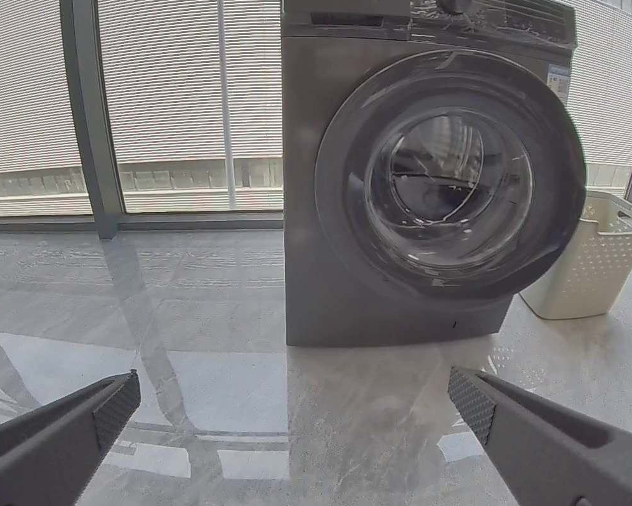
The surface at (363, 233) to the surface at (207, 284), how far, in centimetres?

~62 cm.

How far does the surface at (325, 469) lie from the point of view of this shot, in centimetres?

~58 cm.

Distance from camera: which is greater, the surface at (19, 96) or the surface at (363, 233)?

The surface at (19, 96).

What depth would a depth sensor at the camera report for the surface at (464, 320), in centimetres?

~82 cm.

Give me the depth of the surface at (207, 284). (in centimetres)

~106 cm.

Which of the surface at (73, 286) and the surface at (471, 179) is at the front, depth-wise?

The surface at (471, 179).

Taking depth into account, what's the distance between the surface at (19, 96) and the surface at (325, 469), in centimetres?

~178 cm.

